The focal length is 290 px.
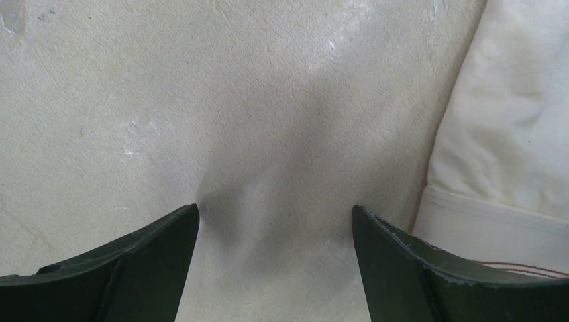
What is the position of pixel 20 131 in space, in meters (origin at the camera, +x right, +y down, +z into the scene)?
(-0.142, -0.016, 0.151)

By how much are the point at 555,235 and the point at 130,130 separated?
0.23 meters

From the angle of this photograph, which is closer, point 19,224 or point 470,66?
point 470,66

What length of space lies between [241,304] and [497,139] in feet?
0.54

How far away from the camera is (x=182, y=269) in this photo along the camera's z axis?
0.408 ft

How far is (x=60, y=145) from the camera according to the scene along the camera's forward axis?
152mm

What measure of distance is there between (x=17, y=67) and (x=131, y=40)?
0.202 ft

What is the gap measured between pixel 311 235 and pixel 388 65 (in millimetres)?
95

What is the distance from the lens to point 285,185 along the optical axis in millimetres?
152

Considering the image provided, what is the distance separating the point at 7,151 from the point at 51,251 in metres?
0.06

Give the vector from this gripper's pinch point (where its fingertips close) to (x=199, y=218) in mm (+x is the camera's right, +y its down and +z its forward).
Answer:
(-40, 5, 5)

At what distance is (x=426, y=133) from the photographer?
14.4cm

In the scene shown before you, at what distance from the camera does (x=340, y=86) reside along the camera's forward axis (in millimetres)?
140

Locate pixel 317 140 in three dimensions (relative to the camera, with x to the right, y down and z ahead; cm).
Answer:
(1.4, -1.1, 14.6)

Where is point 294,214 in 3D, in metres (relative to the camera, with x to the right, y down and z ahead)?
(0.003, 0.028, 0.155)

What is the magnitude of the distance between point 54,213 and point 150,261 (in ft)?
0.36

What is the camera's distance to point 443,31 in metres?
0.13

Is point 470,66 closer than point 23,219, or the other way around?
point 470,66

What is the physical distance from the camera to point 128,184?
15.5 centimetres

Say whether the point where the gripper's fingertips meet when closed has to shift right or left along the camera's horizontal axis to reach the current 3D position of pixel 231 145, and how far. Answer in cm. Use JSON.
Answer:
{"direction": "left", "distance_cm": 2.1}

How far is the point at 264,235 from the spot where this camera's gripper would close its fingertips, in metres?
0.02

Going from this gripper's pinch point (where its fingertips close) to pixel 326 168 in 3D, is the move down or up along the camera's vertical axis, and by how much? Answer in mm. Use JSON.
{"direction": "up", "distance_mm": 21}

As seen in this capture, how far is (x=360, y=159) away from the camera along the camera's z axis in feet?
0.48

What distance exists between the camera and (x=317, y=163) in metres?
0.15

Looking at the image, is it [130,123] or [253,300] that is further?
[253,300]
